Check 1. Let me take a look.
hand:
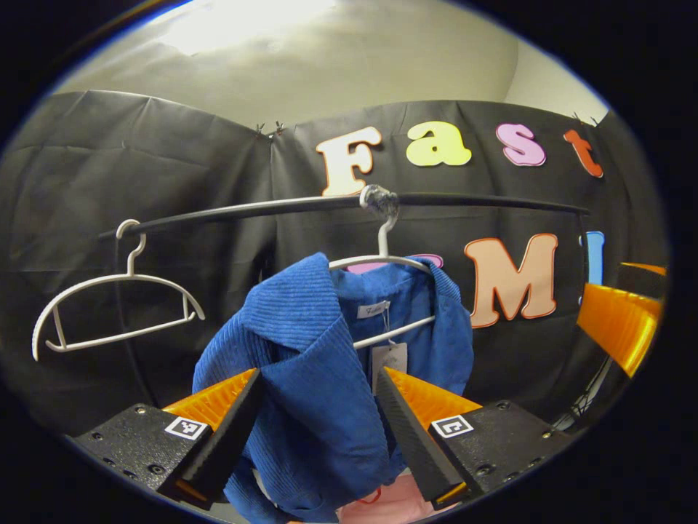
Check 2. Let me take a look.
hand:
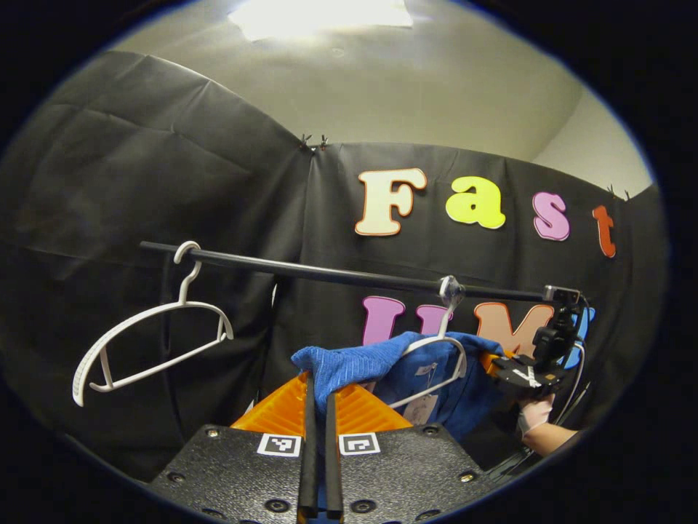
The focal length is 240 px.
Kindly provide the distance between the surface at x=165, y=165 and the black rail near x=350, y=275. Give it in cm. 53.5 cm
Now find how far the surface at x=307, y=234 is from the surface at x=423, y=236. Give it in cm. 45.7 cm
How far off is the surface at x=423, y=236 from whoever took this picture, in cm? 76.5 cm
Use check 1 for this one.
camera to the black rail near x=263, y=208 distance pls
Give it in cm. 22.6 cm
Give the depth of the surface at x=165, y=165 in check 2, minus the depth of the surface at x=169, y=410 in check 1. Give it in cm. 32.6 cm
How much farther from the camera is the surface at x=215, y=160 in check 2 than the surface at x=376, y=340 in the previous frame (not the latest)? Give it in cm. 31.5 cm
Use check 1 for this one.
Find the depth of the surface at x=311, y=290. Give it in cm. 14.9 cm
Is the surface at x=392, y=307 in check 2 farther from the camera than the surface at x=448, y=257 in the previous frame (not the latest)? yes
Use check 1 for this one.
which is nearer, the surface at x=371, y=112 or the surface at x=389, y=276 the surface at x=389, y=276
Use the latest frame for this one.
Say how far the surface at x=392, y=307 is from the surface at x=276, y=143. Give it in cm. 81.5 cm
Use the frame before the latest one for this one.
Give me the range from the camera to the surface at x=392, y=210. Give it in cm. 23.7 cm
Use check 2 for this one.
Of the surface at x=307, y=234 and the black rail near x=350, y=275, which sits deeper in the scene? the surface at x=307, y=234
